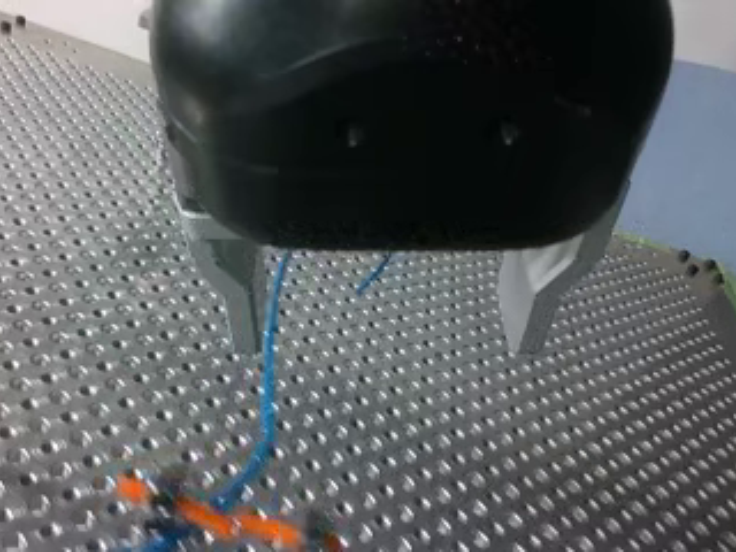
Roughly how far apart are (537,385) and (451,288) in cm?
11.0

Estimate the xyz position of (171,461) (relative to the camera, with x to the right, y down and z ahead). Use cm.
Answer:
(-9.5, 8.9, 33.2)

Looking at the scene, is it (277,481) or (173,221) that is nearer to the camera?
(277,481)

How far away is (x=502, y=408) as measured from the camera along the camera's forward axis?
0.454 m

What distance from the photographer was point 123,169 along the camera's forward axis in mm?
546

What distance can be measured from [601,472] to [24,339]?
0.345 meters

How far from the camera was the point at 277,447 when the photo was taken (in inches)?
14.25

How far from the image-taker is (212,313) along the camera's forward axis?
0.436 metres

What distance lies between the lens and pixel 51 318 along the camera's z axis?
38.5 cm

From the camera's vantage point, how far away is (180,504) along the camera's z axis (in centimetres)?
31.4

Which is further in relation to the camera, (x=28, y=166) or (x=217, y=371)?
(x=28, y=166)

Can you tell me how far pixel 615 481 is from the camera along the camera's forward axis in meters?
0.430

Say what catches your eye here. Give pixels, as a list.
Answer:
- blue cable (267, 380)

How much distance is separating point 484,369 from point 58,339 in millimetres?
273

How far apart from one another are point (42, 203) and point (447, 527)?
1.108ft

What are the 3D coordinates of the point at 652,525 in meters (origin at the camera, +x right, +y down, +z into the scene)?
(0.163, 0.144, 0.410)

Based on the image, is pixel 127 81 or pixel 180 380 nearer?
pixel 180 380

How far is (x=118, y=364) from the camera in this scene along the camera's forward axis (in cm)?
37.2
